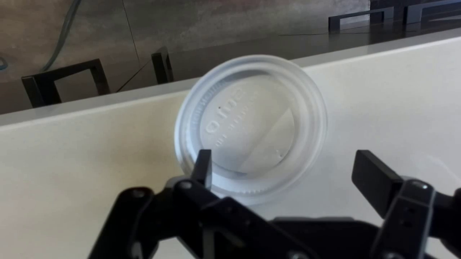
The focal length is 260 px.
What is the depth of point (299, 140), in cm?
16.8
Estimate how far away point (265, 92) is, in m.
0.161
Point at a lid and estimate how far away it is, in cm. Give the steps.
Pixel: (252, 116)
Edge pixels: (193, 87), (311, 166)
Size in pixels = √((311 - 193)² + (166 - 87)²) = 142 px
True size ≈ 8.8 cm
Distance from the camera = focal length × true size / size in pixels = 260 × 8.8 / 142 = 16.1 cm
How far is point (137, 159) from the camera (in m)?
0.160
